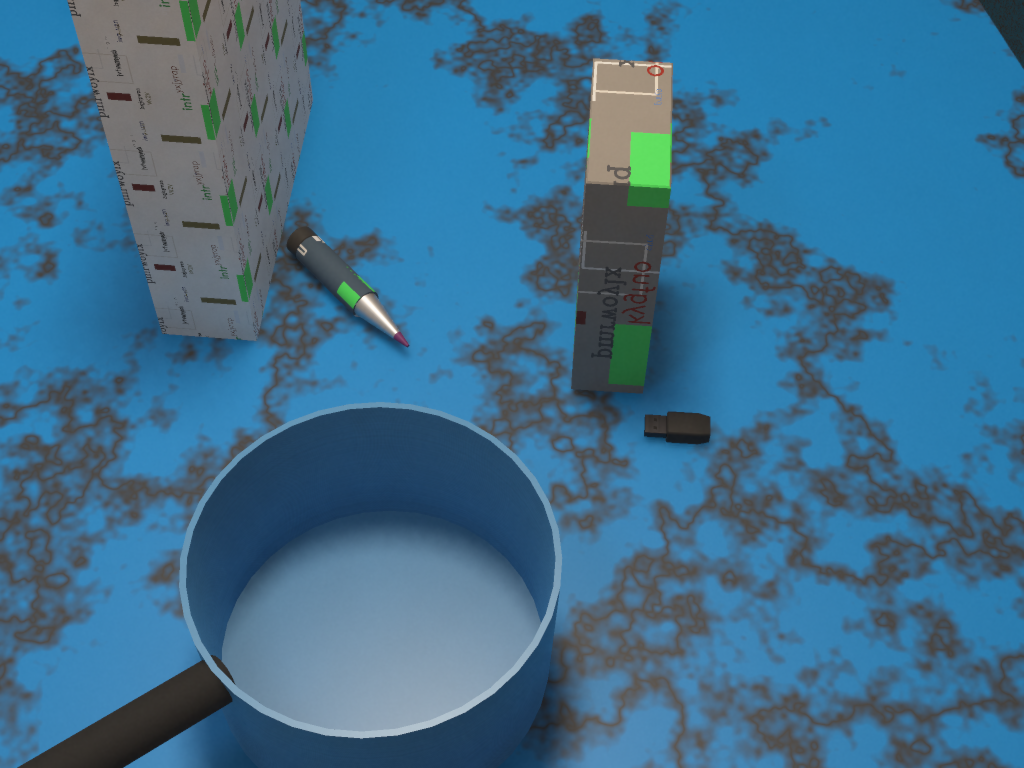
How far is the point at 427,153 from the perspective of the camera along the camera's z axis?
95.8 centimetres

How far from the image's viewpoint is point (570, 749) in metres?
0.73

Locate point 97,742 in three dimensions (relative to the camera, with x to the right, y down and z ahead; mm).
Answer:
(-168, 145, 617)

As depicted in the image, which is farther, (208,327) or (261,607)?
(208,327)

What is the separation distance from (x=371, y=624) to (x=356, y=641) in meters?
0.01

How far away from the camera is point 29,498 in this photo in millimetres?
807

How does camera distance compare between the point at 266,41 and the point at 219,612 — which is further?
the point at 266,41

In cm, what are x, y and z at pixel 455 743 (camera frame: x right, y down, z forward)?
(-2.4, 15.6, 66.1)

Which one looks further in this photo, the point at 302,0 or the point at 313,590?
the point at 302,0

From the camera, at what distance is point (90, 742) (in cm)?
61.7

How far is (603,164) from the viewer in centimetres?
72.4

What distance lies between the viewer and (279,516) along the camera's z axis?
76.7 cm

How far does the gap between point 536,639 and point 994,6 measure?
1835 mm

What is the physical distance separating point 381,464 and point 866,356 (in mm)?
291

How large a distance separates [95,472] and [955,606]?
0.46 m

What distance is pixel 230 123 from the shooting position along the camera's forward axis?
0.77 m

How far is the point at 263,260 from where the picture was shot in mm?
871
